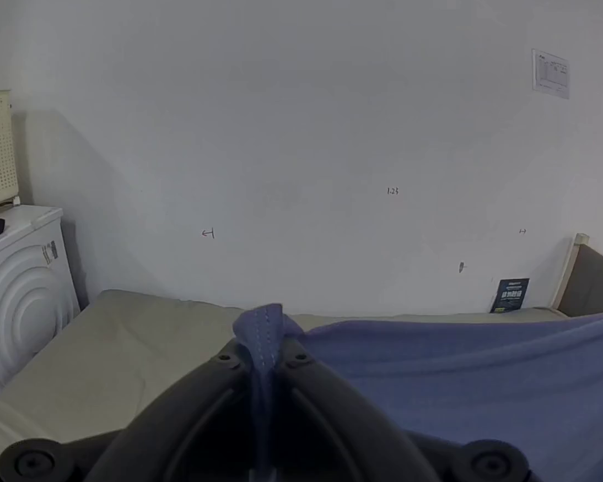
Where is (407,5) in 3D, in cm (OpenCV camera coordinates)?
(37.8, -75.7, 80.5)

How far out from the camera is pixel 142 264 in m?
1.155

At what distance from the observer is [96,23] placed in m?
0.802

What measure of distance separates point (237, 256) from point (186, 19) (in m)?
0.873

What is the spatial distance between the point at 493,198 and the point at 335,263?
2.138 feet

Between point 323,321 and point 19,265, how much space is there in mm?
1092

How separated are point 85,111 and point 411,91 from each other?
119.6 centimetres

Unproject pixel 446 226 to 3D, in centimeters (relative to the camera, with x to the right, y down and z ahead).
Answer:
(53.8, -4.4, 108.8)

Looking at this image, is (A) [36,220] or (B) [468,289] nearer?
(A) [36,220]

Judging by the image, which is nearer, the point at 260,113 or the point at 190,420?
the point at 190,420

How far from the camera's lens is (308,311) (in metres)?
1.210

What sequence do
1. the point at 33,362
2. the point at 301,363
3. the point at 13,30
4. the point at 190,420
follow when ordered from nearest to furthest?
the point at 190,420, the point at 301,363, the point at 33,362, the point at 13,30

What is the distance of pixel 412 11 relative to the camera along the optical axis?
81.2cm

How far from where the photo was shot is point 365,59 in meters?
0.881

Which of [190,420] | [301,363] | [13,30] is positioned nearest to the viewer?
[190,420]

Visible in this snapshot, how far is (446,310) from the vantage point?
1219 millimetres

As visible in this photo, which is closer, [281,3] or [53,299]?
[281,3]

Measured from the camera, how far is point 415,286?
1.174 m

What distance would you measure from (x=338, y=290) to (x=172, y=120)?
2.827 ft

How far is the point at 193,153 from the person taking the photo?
997 mm

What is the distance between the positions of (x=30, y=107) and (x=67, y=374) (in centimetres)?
110.9

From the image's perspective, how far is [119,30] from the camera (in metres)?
0.820

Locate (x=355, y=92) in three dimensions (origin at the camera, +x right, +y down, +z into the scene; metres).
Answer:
(0.183, -0.470, 0.922)
